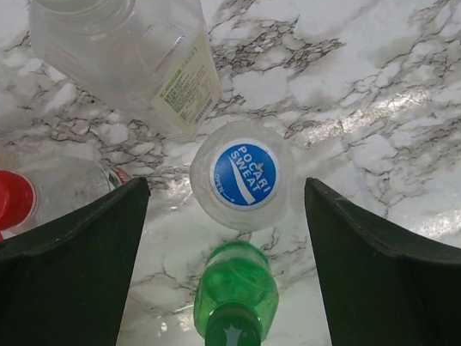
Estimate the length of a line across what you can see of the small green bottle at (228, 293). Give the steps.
True size ~ 5.6 cm
Edges: (196, 293), (277, 293)
Apparent size = 277 - 196 = 81 px
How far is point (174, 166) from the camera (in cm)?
34.2
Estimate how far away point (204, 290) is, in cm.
21.9
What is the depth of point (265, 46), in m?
0.36
